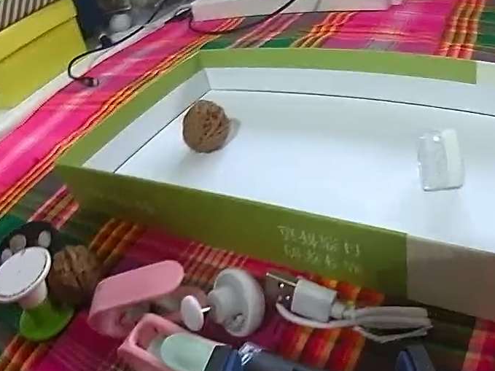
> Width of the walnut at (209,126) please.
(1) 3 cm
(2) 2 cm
1
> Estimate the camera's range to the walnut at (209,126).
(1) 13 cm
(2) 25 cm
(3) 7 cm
2
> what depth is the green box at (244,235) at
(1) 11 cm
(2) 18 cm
2
